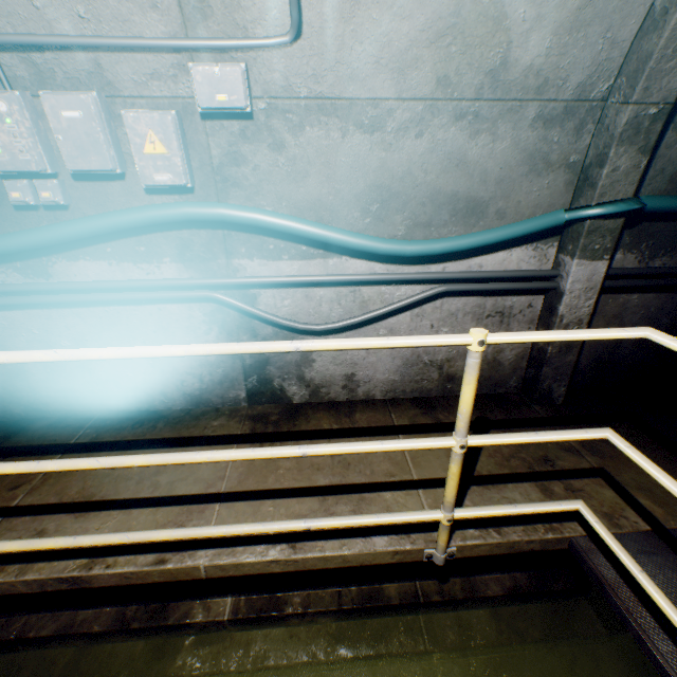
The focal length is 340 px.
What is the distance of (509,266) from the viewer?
104 inches

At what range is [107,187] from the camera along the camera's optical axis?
2191 mm

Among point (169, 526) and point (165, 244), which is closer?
point (169, 526)

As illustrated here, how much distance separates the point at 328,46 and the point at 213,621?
3.47 meters

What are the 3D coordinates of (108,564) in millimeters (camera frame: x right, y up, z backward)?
(-1183, -1161, -1740)

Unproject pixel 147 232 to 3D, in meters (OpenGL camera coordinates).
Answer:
(-1.32, 0.73, -2.34)

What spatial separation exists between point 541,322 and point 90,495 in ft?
11.5

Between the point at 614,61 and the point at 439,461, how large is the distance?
2.69 meters

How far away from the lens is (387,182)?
230cm

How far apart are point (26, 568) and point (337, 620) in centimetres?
179

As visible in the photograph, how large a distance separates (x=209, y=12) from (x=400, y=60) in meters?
1.03

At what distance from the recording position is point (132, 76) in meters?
1.89

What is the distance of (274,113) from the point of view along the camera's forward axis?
2.05 metres

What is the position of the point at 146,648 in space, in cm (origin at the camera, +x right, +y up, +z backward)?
(-120, -194, -211)

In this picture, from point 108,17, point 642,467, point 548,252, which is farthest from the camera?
point 548,252

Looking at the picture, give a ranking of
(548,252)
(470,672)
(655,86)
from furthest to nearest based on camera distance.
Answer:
(548,252) → (470,672) → (655,86)

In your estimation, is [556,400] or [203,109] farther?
[556,400]

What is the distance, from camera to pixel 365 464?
2350 mm

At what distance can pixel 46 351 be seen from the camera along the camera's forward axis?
3.92 ft

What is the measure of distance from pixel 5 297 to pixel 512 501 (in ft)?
11.9

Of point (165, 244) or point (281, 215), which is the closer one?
point (281, 215)

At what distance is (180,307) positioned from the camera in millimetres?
2588

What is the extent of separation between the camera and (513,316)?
2.84 meters
